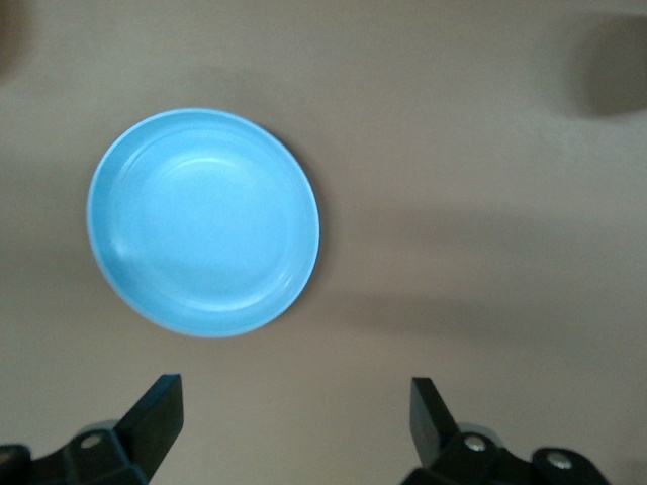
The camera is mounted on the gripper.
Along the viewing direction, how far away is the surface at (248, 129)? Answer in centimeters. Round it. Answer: 32
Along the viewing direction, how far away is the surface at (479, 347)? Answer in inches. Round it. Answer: 15
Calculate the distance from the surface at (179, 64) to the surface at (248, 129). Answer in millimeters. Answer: 81
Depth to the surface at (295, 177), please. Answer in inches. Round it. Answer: 13
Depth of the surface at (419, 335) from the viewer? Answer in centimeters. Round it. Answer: 38
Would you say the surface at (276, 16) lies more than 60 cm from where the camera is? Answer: no
